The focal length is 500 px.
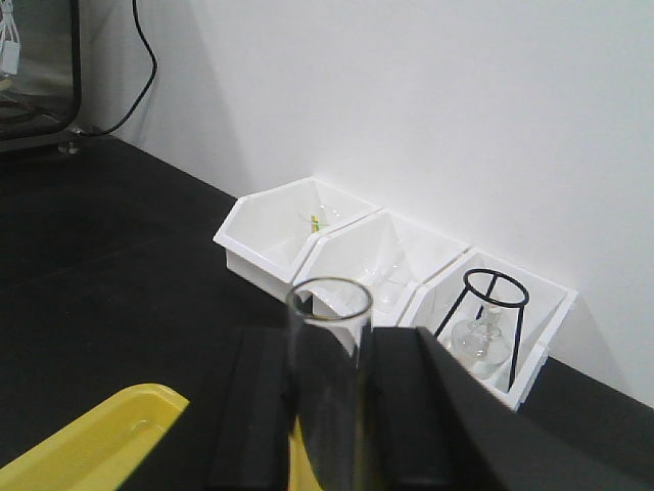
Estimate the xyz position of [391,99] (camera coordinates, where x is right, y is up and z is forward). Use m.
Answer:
(0.103, 0.202, 0.794)

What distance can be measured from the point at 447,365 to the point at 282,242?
2.611 feet

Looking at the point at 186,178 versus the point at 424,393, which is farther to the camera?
the point at 186,178

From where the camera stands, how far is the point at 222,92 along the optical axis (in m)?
1.003

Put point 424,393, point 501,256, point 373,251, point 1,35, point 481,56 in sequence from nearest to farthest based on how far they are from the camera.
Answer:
point 424,393
point 481,56
point 501,256
point 373,251
point 1,35

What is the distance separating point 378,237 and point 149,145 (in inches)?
25.42

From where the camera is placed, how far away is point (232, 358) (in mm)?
102

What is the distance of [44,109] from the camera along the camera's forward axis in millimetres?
1036

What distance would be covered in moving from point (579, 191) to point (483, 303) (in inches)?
7.77

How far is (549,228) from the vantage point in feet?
2.319

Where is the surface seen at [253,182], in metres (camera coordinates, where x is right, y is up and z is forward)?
(-0.146, 0.093, 1.021)

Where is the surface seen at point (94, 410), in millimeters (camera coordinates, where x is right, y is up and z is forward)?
(-224, -177, 492)

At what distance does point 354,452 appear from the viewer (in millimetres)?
102

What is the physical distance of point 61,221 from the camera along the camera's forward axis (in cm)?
85.1

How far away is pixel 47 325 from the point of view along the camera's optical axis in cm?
62.6

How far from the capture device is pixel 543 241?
0.716 meters

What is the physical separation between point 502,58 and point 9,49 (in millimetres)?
870

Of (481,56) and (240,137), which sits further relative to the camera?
(240,137)

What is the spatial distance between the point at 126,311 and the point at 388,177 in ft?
1.468

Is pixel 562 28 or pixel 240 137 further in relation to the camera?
pixel 240 137

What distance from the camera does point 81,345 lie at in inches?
23.85

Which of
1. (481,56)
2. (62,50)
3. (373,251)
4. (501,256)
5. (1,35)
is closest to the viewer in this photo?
(481,56)

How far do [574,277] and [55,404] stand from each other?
659mm
